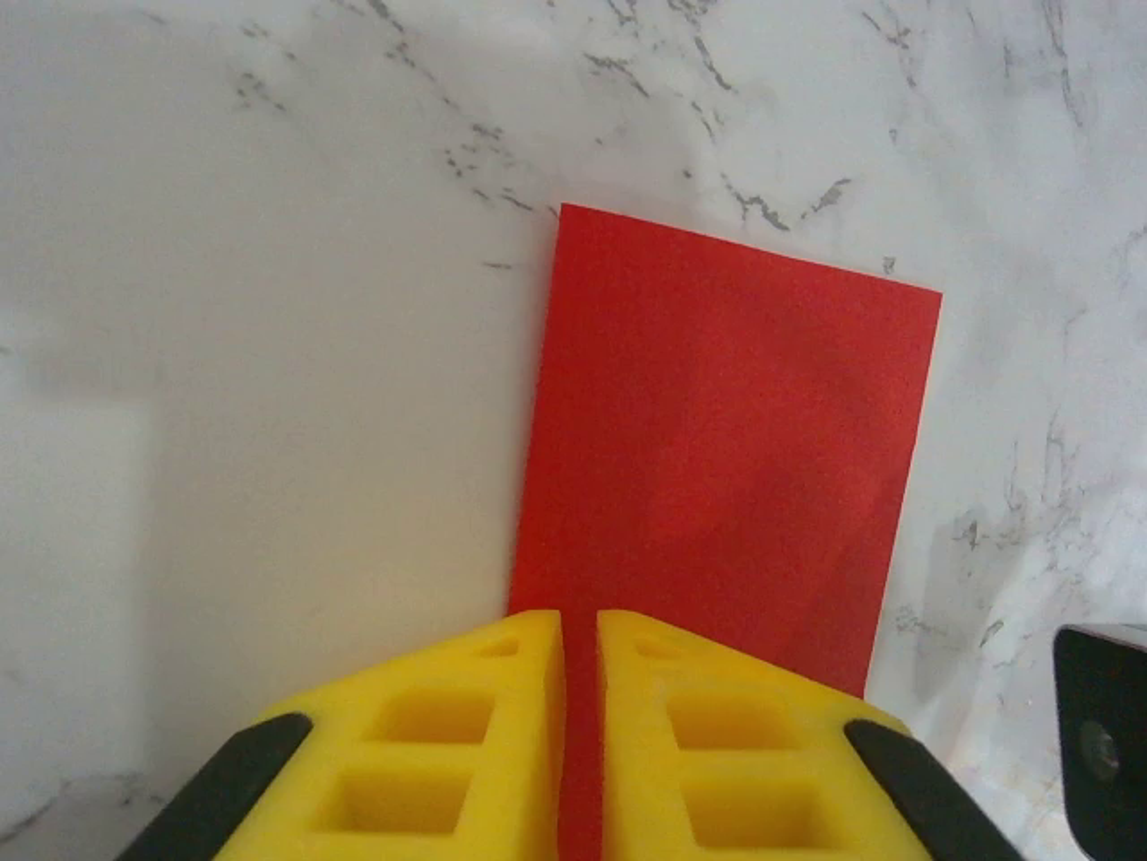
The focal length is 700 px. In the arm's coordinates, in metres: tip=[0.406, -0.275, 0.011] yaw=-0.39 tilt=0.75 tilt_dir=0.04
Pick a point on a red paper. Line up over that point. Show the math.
Red paper: at (730, 390)
Spot straight below the gripper: (576, 645)
Error right in the picture ≈ 0.029 m
Error up in the picture ≈ 0.032 m
Picture right, in the arm's axes = (cos(yaw), sin(yaw)) = (cos(-0.39), sin(-0.39)) = (0.925, -0.380)
Picture up, in the arm's axes = (-sin(yaw), cos(yaw)) = (0.380, 0.925)
Move = error right × picture right + error up × picture up = 0.029 × (0.925, -0.380) + 0.032 × (0.380, 0.925) = (0.039, 0.019) m
New position = tip + move = (0.406, -0.275) + (0.039, 0.019) = (0.445, -0.256) m
Length of the move = √(0.039² + 0.019²) = 0.043 m
Already lined up (within 0.02 m)? 0.043 ≥ 0.02, so no
